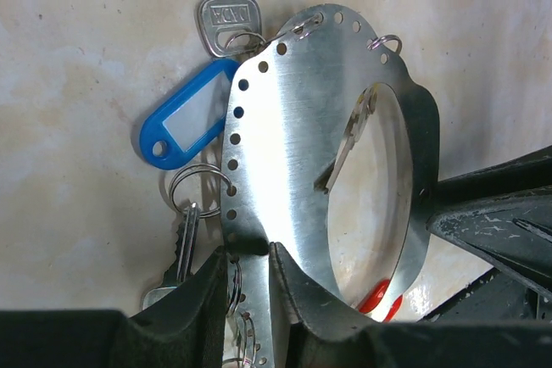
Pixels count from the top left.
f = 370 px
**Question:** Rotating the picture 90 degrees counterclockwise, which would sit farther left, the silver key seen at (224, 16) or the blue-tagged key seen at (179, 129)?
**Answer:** the silver key

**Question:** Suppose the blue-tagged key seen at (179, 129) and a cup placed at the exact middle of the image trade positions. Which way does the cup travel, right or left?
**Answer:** left

